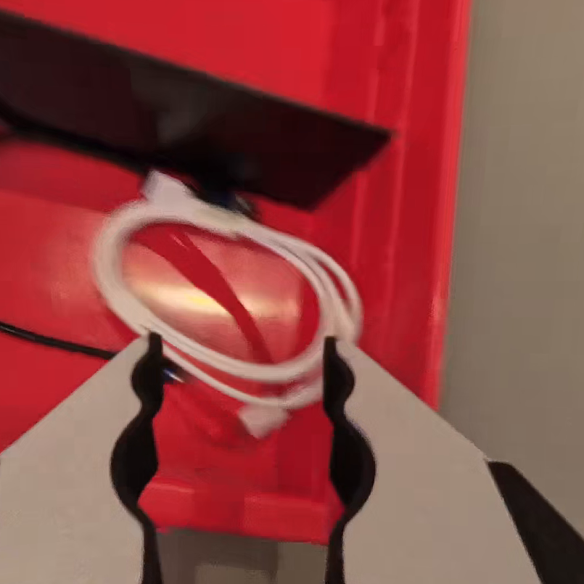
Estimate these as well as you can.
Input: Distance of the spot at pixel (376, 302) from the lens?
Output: Depth: 218 millimetres.
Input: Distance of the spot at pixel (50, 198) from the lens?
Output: Depth: 255 millimetres.
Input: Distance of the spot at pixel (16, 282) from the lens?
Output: Depth: 241 millimetres.
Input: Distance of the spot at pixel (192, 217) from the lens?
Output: Depth: 255 millimetres.
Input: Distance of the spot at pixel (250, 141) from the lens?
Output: Depth: 241 millimetres.
